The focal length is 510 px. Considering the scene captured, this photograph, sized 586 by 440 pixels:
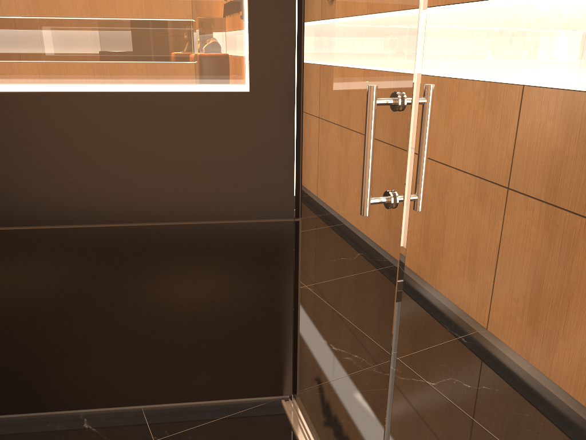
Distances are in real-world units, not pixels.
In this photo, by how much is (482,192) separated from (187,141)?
1.69 m

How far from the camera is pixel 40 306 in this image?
211 cm

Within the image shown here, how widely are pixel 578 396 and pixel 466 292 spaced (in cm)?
86

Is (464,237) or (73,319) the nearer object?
(73,319)

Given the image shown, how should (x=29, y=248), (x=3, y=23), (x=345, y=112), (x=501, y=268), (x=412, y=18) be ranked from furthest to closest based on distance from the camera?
(x=501, y=268) > (x=29, y=248) > (x=3, y=23) > (x=345, y=112) > (x=412, y=18)

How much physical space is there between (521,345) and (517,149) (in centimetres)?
101

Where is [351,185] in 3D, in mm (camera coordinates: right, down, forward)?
(174, -103, 1509)

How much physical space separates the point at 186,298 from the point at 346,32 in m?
1.29

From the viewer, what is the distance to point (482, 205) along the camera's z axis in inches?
111

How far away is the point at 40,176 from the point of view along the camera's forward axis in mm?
1941

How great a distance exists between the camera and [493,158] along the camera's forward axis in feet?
8.88

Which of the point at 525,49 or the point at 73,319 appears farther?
the point at 525,49

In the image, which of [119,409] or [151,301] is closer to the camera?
[151,301]

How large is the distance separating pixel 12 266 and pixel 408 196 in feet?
5.40

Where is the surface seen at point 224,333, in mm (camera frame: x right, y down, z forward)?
(-306, 502, 2253)

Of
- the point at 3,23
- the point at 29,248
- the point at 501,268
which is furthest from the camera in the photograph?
the point at 501,268

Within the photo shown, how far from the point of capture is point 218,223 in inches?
82.0

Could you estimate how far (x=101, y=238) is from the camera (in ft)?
6.71

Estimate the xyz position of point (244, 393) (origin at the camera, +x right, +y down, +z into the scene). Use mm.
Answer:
(-226, 808, 2368)

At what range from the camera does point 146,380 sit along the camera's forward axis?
2283 mm

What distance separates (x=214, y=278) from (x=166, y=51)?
0.92m

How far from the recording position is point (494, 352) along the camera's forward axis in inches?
112

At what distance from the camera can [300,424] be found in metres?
2.27
